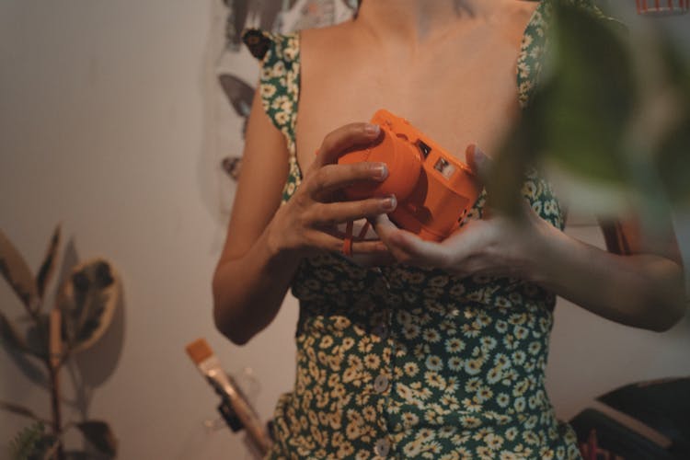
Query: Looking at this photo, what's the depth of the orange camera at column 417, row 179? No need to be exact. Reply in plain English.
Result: I'd estimate 68 cm.
